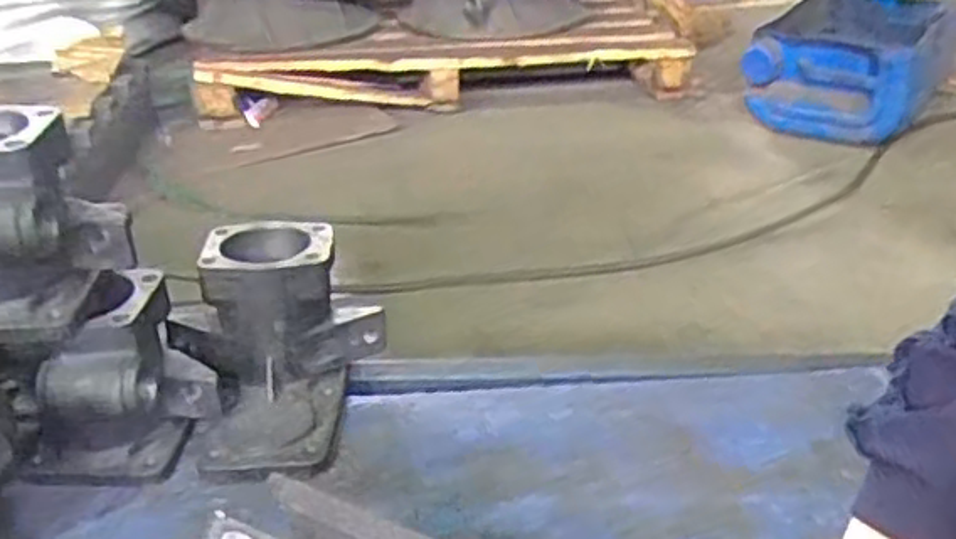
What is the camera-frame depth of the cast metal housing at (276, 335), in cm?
75.2
